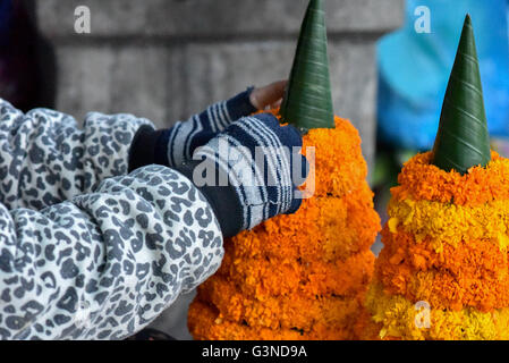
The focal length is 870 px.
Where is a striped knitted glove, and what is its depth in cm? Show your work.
Location: (249, 171)
Endpoints: (209, 201), (299, 135)
Apparent span = √((299 - 209)² + (201 - 135)²) = 112 px
Actual span ≈ 11.7 cm
Distance from the camera = focal length · actual span / apparent span = 870 · 11.7 / 112 = 90.9 cm
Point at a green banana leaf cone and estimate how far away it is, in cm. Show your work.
Location: (463, 112)
Endpoints: (460, 172), (468, 16)
Apparent span = √((468 - 460)² + (172 - 16)²) = 156 px
Actual span ≈ 15.5 cm
Distance from the camera = focal length · actual span / apparent span = 870 · 15.5 / 156 = 86.4 cm
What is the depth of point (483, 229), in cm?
85.2
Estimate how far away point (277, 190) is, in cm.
90.9
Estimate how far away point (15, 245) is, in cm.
82.3
